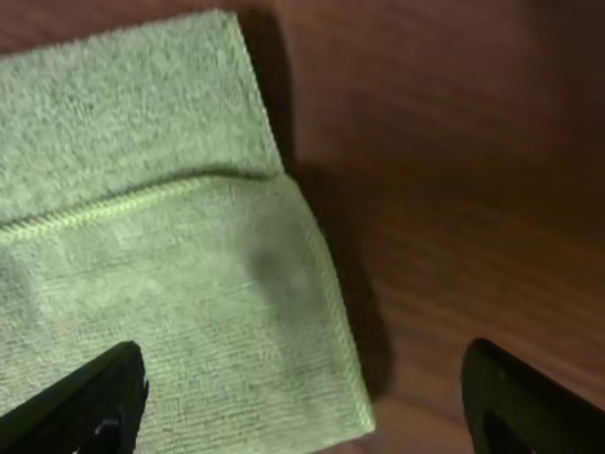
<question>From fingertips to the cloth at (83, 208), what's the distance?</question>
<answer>Around 0.096 m, I'd say.</answer>
